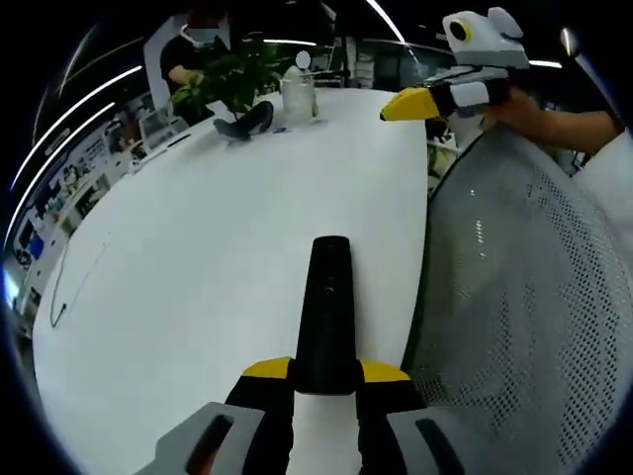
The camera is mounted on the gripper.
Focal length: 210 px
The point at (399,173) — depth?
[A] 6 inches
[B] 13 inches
B
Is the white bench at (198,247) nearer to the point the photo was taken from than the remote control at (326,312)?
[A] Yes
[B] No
B
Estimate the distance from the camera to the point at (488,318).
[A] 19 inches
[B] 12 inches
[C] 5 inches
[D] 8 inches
C
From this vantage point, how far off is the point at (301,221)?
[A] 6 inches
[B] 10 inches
B
